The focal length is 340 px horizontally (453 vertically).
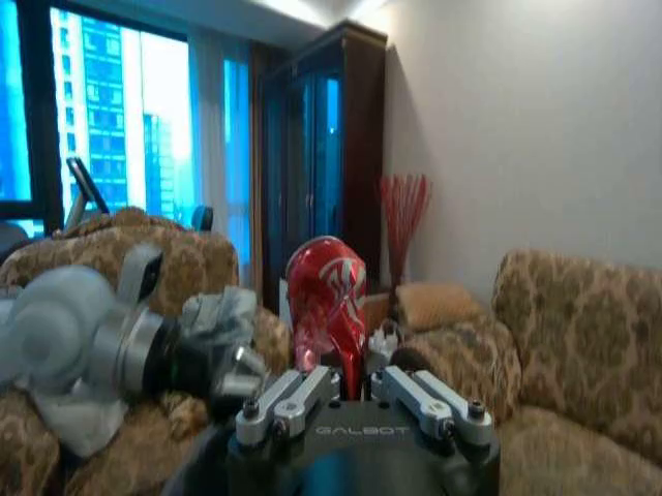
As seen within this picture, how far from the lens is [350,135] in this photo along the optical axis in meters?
2.564

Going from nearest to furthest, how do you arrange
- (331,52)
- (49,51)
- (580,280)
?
(580,280) < (331,52) < (49,51)

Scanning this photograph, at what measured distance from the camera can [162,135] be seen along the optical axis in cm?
346.0

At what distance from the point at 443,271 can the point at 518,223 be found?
1.842 feet

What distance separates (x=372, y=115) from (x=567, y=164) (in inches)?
54.55

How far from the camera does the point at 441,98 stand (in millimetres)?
2292

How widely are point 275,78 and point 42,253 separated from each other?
2.468 metres

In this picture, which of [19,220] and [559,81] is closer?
[559,81]

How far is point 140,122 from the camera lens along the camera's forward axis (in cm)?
334.3

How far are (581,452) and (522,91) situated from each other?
4.582 ft

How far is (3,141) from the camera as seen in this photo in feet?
9.209

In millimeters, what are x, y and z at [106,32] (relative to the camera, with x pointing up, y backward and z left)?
(1539, -3135, 2155)

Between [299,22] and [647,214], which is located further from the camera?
[299,22]

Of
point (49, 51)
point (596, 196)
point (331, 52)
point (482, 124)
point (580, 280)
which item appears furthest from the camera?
point (49, 51)

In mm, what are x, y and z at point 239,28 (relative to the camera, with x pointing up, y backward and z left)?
(1637, -3280, 937)

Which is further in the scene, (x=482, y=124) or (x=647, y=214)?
(x=482, y=124)

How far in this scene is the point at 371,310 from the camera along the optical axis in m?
1.943

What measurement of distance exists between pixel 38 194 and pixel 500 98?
147.50 inches

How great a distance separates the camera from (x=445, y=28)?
2246 mm

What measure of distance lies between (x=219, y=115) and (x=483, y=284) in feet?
9.721

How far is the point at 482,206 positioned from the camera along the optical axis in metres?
2.095

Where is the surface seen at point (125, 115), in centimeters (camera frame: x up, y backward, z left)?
(99.8, -327.3, 205.6)

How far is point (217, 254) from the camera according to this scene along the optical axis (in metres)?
1.814
